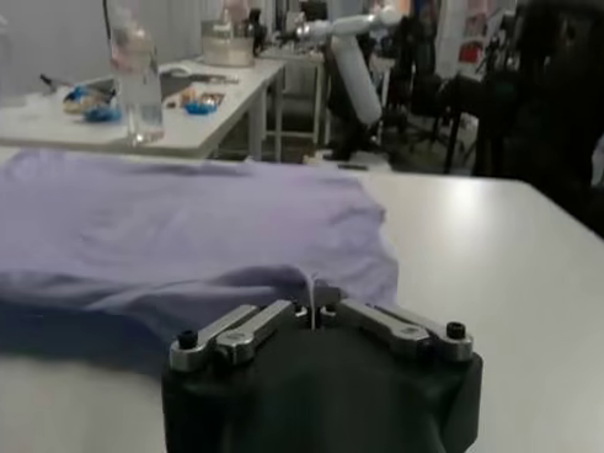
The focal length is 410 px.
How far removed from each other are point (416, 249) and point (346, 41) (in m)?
1.940

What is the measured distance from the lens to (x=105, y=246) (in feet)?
1.406

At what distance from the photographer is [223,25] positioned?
2.165 metres

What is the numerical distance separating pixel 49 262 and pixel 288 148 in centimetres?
331.3

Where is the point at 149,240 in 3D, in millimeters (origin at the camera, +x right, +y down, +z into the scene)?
(-163, 15, 445)

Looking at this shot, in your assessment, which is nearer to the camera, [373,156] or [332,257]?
[332,257]

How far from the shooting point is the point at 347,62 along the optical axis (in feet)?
7.093

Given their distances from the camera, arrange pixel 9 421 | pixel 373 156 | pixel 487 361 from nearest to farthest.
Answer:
pixel 9 421 → pixel 487 361 → pixel 373 156

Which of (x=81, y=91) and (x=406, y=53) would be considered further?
(x=406, y=53)

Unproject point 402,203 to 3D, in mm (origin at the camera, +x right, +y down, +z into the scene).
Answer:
(144, -32, 574)

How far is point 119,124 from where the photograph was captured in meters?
0.901

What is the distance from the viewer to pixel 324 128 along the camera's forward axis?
3.983 meters

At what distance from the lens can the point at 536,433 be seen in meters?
0.246

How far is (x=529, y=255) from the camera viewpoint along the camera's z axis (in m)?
0.448

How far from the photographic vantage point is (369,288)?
37.3cm

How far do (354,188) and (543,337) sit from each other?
341 mm

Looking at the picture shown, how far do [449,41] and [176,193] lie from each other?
5125 mm

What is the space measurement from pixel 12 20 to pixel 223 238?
233.0cm

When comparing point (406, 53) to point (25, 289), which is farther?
point (406, 53)

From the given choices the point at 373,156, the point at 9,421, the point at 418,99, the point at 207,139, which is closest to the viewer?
the point at 9,421

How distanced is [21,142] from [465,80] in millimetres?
2670

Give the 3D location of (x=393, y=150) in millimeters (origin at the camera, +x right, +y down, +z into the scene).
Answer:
(844, -699, 3744)

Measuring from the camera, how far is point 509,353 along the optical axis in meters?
0.308
